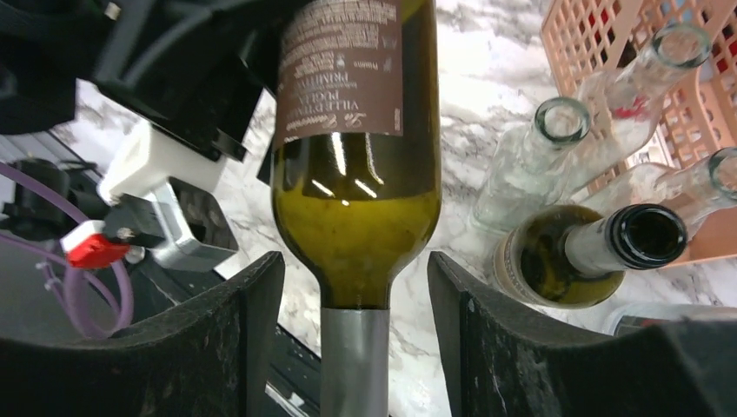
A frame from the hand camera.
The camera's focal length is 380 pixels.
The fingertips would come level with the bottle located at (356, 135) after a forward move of 2.7cm.
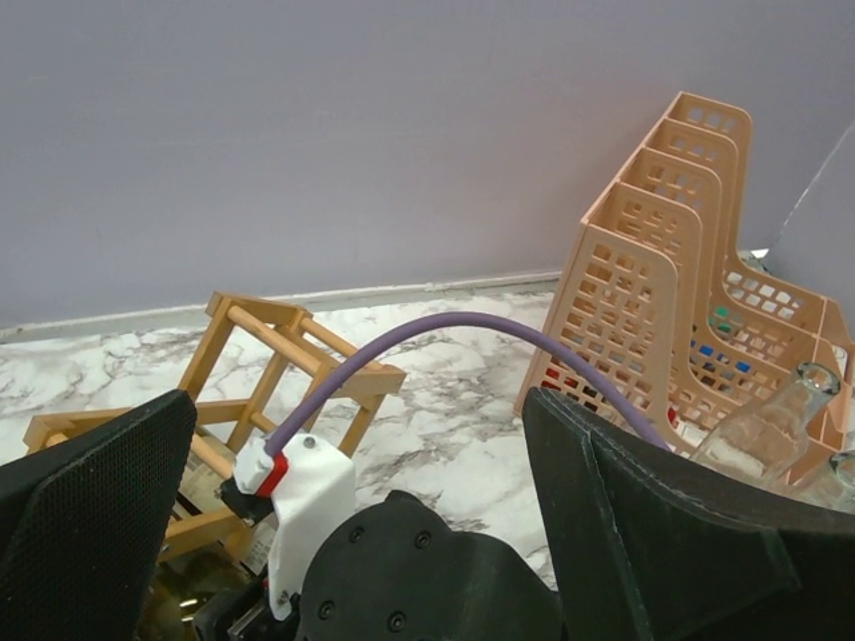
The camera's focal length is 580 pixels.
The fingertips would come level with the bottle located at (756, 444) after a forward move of 12.9cm.
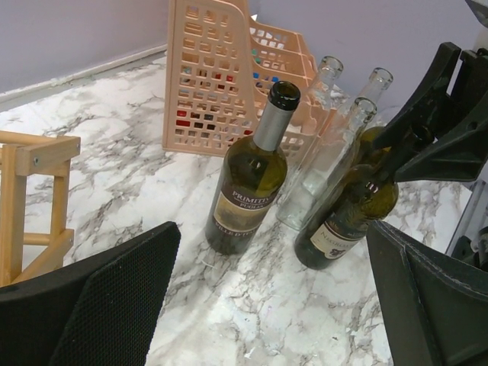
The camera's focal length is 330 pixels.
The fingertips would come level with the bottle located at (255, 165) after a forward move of 16.1cm.
